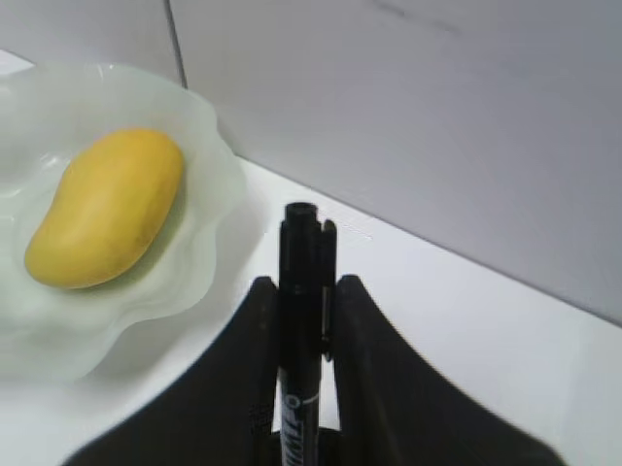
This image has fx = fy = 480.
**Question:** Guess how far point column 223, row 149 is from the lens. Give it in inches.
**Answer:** Point column 223, row 149 sits about 12.7 in away.

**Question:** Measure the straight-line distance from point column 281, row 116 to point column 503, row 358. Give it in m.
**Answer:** That's roughly 0.214 m.

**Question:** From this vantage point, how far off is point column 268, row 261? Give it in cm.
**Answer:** I'd estimate 32.8 cm.

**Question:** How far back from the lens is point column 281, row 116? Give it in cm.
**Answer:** Its depth is about 32.7 cm.

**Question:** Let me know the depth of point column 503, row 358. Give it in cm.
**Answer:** 30.1 cm from the camera.

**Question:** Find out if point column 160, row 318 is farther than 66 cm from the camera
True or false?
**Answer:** false

